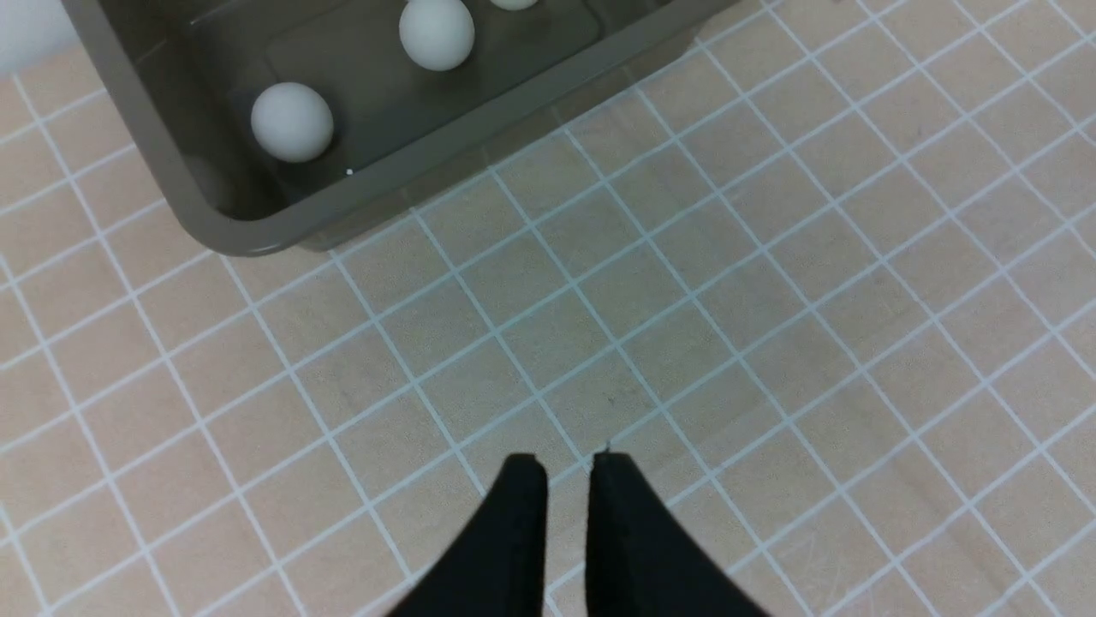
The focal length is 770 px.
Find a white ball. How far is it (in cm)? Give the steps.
Position in the image: (291, 112)
Edges: (264, 150), (319, 95)
Span in the image = sqrt((319 - 264)^2 + (150 - 95)^2) = 78 px
Actual span ≈ 3.9 cm
Depth = focal length * actual span / span in the image = 770 * 3.9 / 78 = 38.5 cm
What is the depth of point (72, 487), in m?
0.37
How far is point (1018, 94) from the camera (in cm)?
44.6
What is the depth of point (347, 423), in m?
0.38
